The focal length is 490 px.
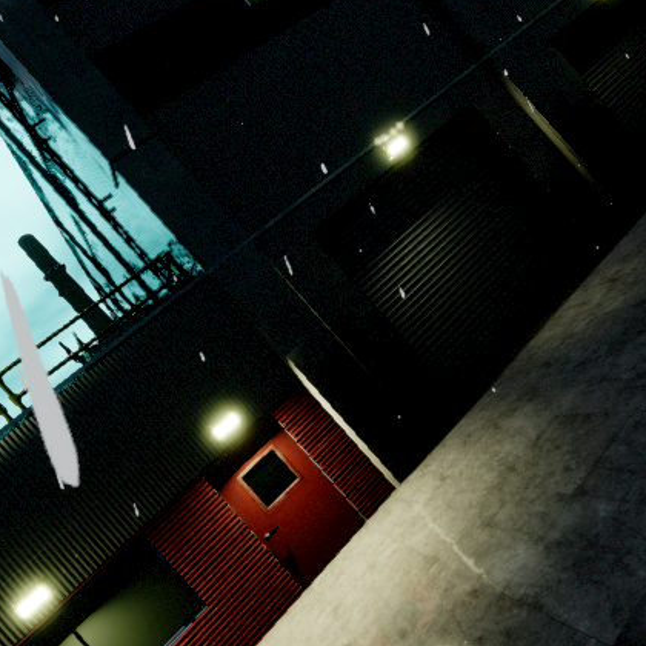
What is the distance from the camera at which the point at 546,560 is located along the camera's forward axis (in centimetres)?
459

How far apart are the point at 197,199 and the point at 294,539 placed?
6.02 m

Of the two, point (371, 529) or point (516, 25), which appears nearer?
point (371, 529)

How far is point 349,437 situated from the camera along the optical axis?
28.2 ft

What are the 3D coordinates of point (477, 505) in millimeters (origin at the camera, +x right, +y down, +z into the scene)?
(1910, 2284, 6201)

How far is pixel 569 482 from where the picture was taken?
17.4 feet

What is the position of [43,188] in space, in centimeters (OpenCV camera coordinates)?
(-1130, -540, 1946)

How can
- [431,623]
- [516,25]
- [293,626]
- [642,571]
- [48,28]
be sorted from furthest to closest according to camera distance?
[516,25] → [48,28] → [293,626] → [431,623] → [642,571]

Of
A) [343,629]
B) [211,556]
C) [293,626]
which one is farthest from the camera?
[211,556]

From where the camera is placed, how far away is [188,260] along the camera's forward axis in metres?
8.82

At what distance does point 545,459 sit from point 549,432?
532 mm

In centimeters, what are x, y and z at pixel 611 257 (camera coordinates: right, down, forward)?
(588, -133, 1038)

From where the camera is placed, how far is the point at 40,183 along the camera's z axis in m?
19.2

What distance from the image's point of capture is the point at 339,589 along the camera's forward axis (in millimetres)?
6932

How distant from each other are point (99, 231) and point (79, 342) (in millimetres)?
3675

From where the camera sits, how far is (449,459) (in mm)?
7899

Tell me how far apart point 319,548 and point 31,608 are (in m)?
4.27

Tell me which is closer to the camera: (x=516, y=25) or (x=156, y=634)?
(x=156, y=634)

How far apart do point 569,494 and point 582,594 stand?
1.28m

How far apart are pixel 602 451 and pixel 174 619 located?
6.44 meters

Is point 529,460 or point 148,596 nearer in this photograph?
point 529,460

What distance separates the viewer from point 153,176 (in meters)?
8.47

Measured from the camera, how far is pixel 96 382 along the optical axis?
7.69m
